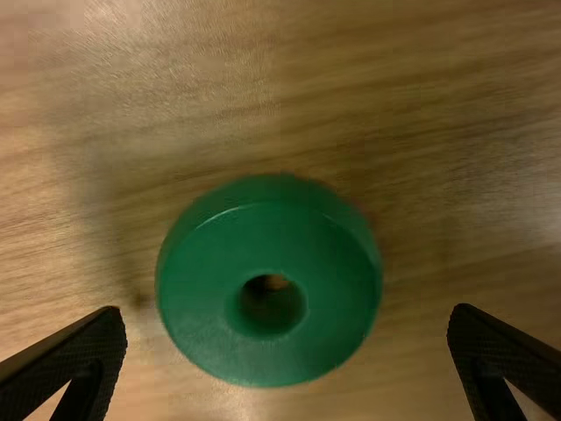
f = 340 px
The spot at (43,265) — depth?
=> 3.7 inches.
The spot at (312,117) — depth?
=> 3.3 inches.
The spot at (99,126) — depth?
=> 3.2 inches.
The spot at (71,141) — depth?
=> 3.2 inches.
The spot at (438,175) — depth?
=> 3.6 inches.
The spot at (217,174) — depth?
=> 3.4 inches.
